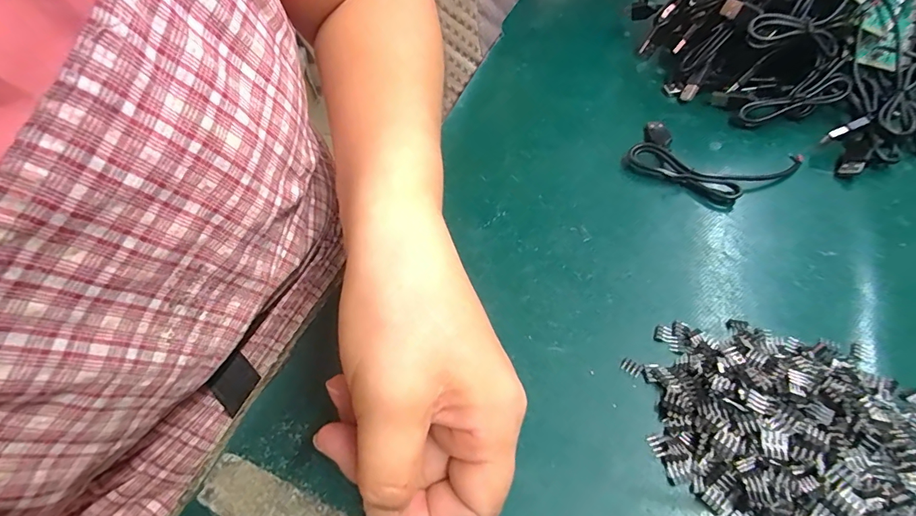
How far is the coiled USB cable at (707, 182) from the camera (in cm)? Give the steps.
Endpoints: (631, 147), (779, 181)
True size: about 10.9 cm
Size in the image = sqrt((779 - 631)^2 + (181 - 147)^2) = 152 px
Focal length: about 440 px
Depth = focal length * true size / size in the image = 440 * 10.9 / 152 = 31.6 cm
